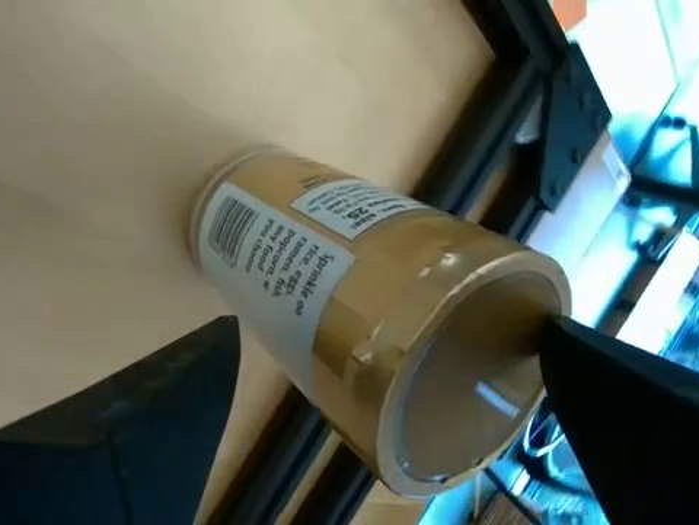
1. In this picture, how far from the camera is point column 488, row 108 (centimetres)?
Its depth is about 20.6 centimetres.
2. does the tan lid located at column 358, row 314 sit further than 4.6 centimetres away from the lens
Yep
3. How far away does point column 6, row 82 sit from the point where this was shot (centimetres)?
12.1 centimetres.
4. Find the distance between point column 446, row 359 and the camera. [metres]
Point column 446, row 359 sits about 0.093 metres away.
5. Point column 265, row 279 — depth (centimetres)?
Point column 265, row 279 sits about 11.9 centimetres away.
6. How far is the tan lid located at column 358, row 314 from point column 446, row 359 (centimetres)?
1.9 centimetres
